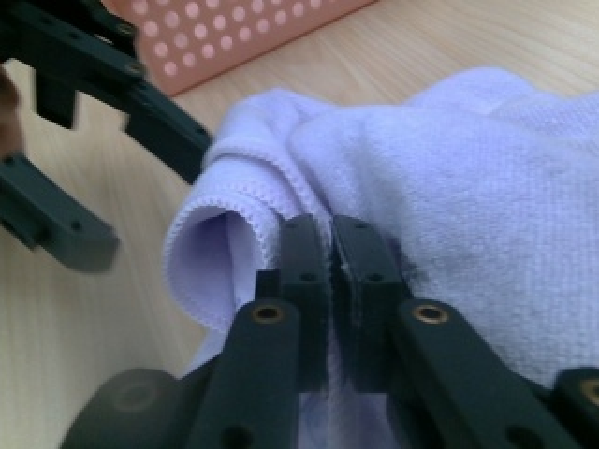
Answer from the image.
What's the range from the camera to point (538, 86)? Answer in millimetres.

242

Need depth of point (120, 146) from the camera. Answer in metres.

0.29

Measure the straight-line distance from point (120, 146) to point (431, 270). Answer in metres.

0.26

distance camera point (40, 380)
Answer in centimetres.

19

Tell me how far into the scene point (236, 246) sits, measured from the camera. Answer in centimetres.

14

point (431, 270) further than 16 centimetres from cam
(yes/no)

No.

